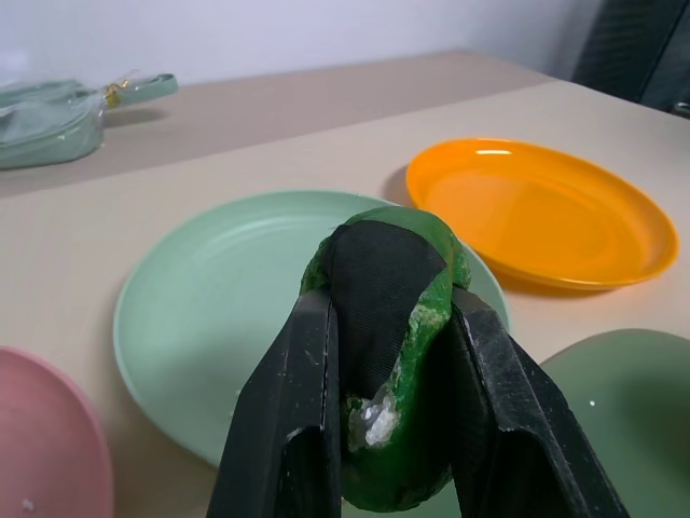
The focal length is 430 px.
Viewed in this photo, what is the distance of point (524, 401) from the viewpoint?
6.0 cm

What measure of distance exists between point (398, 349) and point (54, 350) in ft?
0.66

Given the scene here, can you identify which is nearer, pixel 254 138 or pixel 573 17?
pixel 254 138

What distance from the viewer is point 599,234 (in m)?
0.32

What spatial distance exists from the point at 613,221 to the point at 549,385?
1.082ft

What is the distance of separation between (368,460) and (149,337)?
170 mm

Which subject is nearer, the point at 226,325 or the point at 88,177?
the point at 226,325

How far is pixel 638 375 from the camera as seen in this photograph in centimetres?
21.8

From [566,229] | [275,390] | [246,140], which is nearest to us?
[275,390]

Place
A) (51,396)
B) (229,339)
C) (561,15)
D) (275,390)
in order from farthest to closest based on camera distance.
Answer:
1. (561,15)
2. (229,339)
3. (51,396)
4. (275,390)

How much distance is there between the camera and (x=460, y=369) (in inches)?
2.69

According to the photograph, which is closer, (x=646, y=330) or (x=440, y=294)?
(x=440, y=294)

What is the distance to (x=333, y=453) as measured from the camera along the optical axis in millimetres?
61

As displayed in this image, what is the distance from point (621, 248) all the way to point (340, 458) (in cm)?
31.5

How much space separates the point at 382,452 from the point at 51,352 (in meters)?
0.20

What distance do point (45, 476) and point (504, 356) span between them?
0.17 m

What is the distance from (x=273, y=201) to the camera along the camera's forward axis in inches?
11.57

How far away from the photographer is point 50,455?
158 mm

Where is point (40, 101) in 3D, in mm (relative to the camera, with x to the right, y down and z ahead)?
(-284, -148, 392)

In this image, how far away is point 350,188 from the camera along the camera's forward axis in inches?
13.72

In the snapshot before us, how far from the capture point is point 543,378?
64 millimetres

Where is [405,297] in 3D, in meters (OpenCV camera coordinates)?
(0.010, 0.006, 0.072)

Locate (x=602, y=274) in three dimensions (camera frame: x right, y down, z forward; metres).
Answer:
(0.168, 0.009, 0.277)
